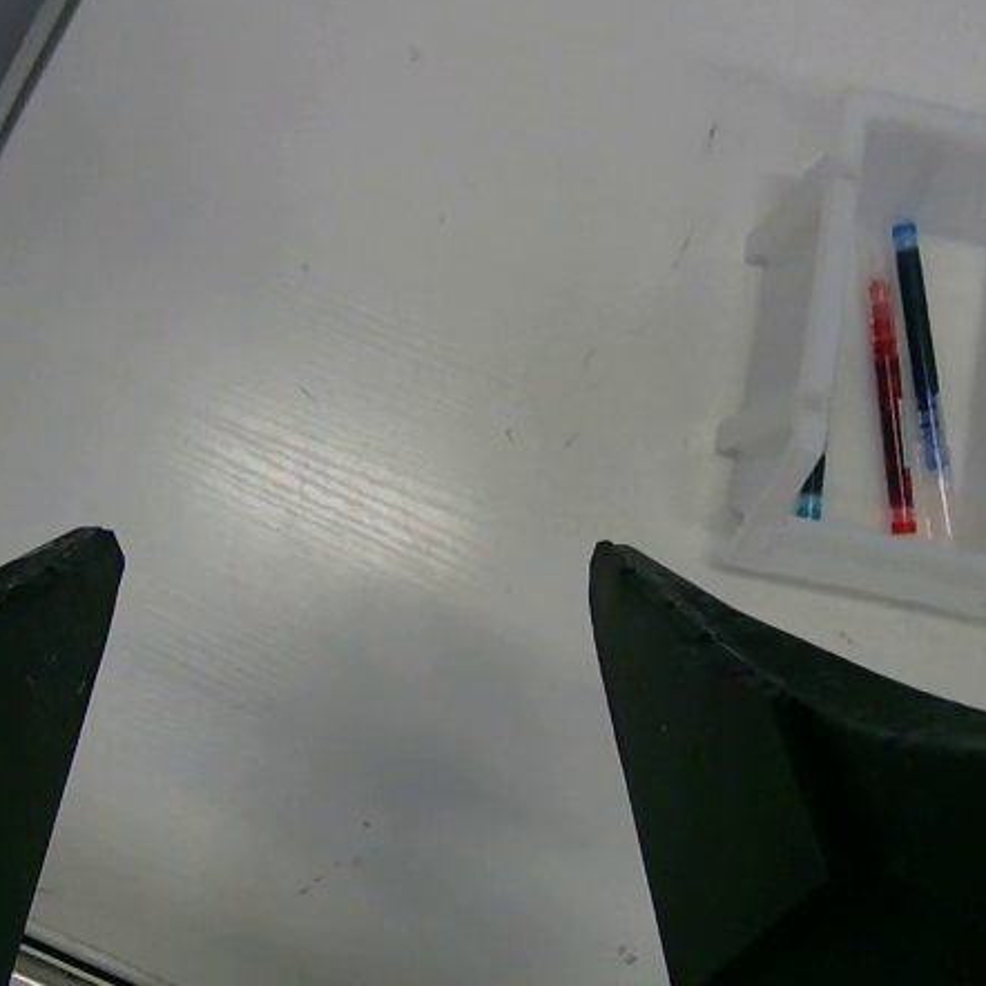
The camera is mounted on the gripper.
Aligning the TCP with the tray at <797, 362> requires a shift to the right.
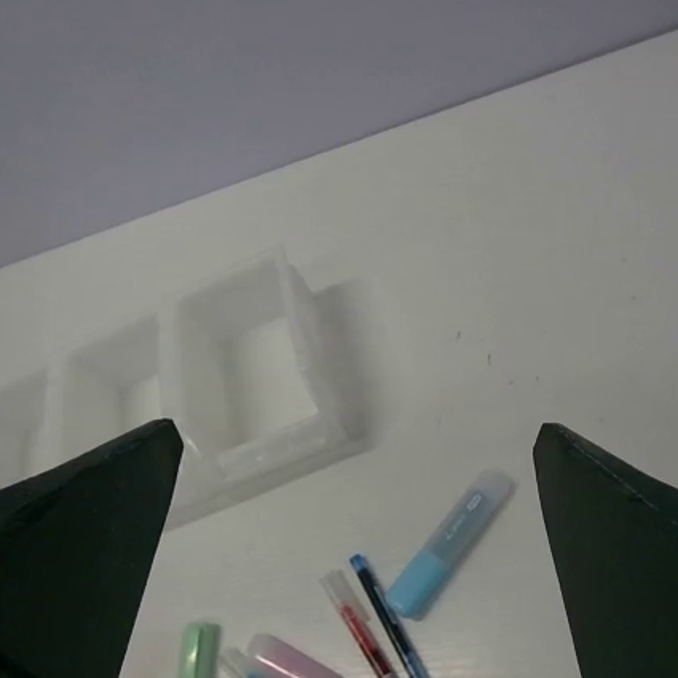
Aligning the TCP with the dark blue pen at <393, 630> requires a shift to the right.
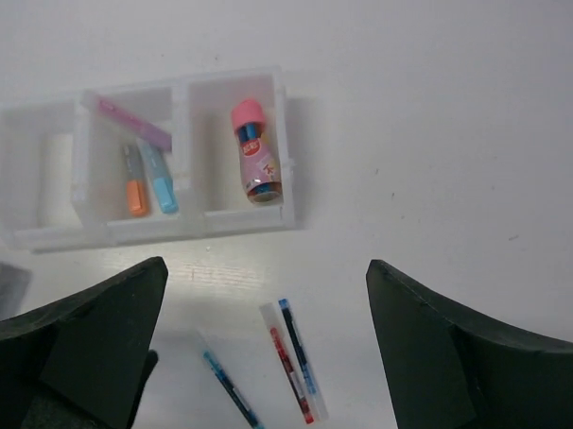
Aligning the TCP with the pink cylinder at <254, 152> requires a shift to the left.
